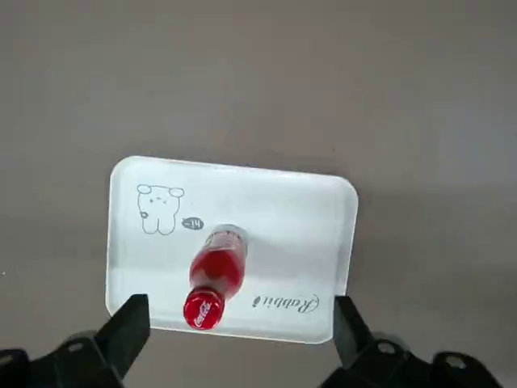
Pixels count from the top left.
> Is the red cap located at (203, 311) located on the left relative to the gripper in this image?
yes
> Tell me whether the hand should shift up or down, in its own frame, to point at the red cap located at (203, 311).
Move down.
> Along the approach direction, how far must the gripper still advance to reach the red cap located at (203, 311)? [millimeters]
60 millimeters in the pointing direction.
